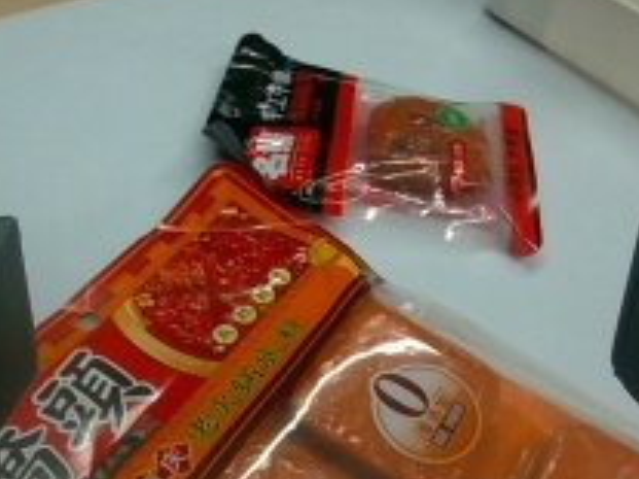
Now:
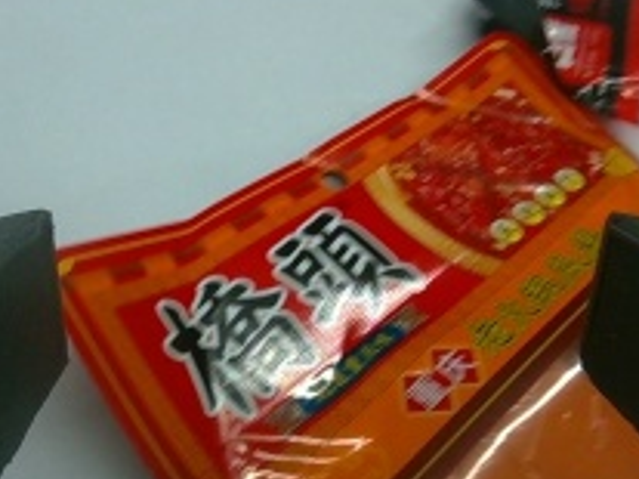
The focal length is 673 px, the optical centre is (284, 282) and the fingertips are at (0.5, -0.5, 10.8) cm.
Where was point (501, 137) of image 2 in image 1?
[225, 251]
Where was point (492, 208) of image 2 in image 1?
[215, 317]
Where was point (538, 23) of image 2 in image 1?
[246, 149]
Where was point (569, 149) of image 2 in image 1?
[281, 249]
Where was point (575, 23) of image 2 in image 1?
[290, 132]
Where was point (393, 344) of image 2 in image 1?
[130, 452]
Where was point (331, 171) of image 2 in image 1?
[86, 313]
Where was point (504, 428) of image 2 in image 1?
out of view
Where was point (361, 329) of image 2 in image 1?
[107, 444]
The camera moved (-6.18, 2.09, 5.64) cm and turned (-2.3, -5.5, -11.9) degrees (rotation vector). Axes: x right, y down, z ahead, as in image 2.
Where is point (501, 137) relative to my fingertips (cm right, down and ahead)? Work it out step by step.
Match in image 1: (225, 251)
Lens distortion: small
Without the rotation = (225, 251) rotated by (2.3, 5.5, 11.9) degrees = (300, 219)
Shift in x = 300 - 501 = -201 px
Pixels from centre = 300 - 284 = 16 px
Depth = (focal length * move right - pixels from centre * move ahead) / shift = (673 * (-6.18) - 16 * 5.64) / (-201) = (-4159.14 - 90.24) / (-201) = -4249.38 / (-201) = 21.1 cm
Right of the camera = (x - centre x) * depth / focal length = (501 - 284) * 21.1 / 673 = 6.8 cm
Down from the camera = (y - centre y) * depth / focal length = (137 - 282) * 21.1 / 673 = -4.5 cm
Offset = (right, down, depth) - fingertips = (6.8, -4.5, 21.1) - (0.5, -0.5, 10.8) = (6.3, -4.0, 10.3) cm
Between the fingers? no
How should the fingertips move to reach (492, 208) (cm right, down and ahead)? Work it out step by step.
Match in image 1: (215, 317)
Lens distortion: small
Without the rotation = (215, 317) rotated by (2.3, 5.5, 11.9) degrees = (277, 282)
Shift in x = 277 - 492 = -215 px
Pixels from centre = 277 - 284 = -7 px
Depth = (focal length * move right - pixels from centre * move ahead) / shift = (673 * (-6.18) - (-7) * 5.64) / (-215) = (-4159.14 - (-39.48)) / (-215) = -4119.66 / (-215) = 19.2 cm
Right of the camera = (x - centre x) * depth / focal length = (492 - 284) * 19.2 / 673 = 5.9 cm
Down from the camera = (y - centre y) * depth / focal length = (208 - 282) * 19.2 / 673 = -2.1 cm
Offset = (right, down, depth) - fingertips = (5.9, -2.1, 19.2) - (0.5, -0.5, 10.8) = (5.4, -1.6, 8.4) cm
Between the fingers? no
